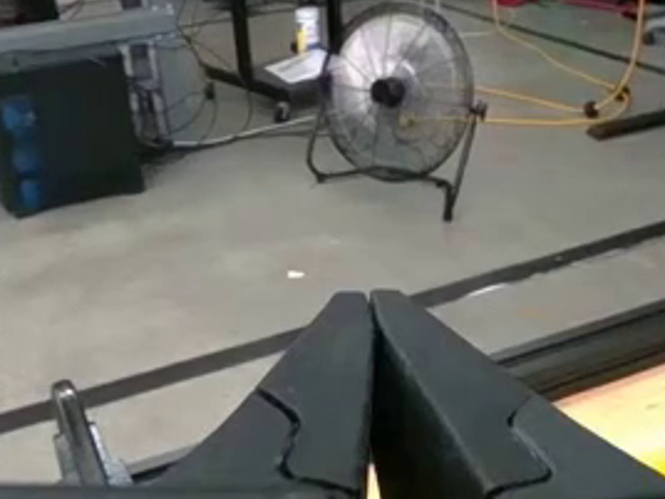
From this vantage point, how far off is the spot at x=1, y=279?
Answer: Approximately 7.1 ft
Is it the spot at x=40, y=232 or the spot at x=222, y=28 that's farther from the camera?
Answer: The spot at x=222, y=28
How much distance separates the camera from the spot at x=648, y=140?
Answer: Approximately 9.0 ft
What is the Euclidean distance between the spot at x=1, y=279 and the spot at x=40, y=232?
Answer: Approximately 0.9 ft
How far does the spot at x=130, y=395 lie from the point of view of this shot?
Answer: Approximately 5.6 ft
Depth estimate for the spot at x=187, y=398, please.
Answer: Approximately 5.5 ft
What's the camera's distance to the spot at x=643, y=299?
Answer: Approximately 6.2 ft
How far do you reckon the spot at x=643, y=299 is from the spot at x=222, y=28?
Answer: Approximately 7.5 ft
